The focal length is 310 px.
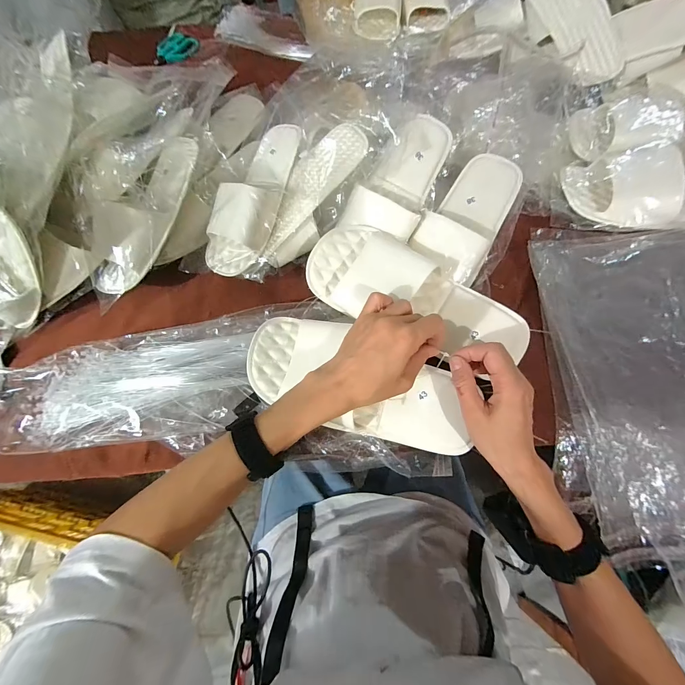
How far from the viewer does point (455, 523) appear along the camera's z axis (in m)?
0.474

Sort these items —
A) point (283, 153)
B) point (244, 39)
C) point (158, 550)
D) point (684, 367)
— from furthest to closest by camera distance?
point (244, 39), point (283, 153), point (684, 367), point (158, 550)

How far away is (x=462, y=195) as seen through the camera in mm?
417

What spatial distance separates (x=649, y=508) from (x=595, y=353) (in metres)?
0.170

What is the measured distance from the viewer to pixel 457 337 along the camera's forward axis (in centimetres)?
36.7

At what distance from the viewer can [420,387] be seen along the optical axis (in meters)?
0.347

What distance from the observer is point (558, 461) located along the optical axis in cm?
34.9

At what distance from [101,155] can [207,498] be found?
44.8cm

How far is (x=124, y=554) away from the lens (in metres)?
0.227

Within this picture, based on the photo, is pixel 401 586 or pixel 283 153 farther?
pixel 283 153

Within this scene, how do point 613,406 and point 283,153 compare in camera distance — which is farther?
point 283,153

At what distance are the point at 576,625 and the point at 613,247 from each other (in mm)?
433

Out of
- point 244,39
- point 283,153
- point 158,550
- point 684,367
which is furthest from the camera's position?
point 244,39

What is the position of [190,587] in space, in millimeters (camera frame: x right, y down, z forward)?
(-502, 810, 1024)

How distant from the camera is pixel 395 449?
356 millimetres

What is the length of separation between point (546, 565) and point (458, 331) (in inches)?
9.41

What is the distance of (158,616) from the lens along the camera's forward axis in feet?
0.750

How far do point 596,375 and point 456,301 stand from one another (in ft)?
0.573

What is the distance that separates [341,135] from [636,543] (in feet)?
1.889

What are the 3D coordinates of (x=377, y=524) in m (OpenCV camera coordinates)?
(0.052, 0.271, 0.462)

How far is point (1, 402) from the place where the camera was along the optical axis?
389 millimetres

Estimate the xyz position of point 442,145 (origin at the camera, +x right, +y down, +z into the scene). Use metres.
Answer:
(0.127, -0.249, 0.392)
